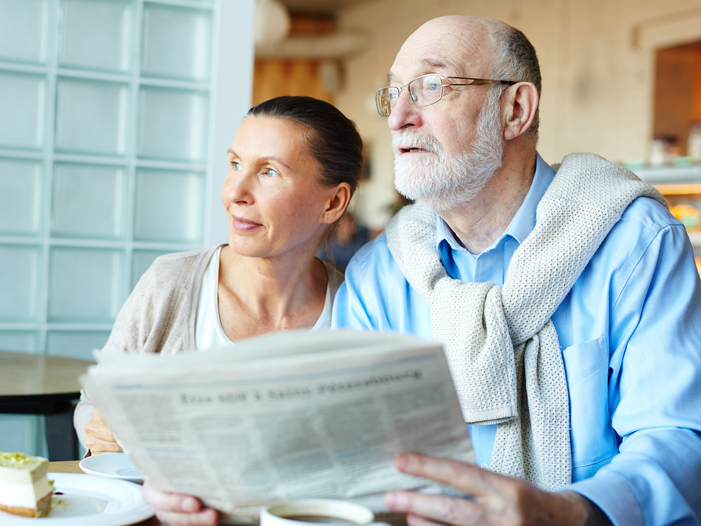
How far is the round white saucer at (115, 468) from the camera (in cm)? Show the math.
Edge pixels: (79, 464), (142, 476)
Actual size ≈ 9.0 cm
Apparent size = √((142 - 79)² + (476 - 464)²) = 64 px
Focal length ≈ 700 px
Depth = focal length × actual size / apparent size = 700 × 9.0 / 64 = 98.4 cm
